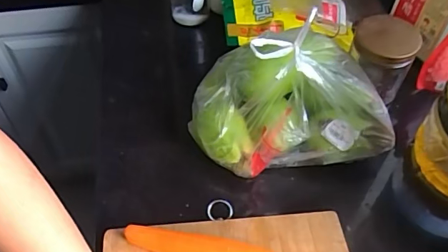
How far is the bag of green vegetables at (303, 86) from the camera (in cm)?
52.4
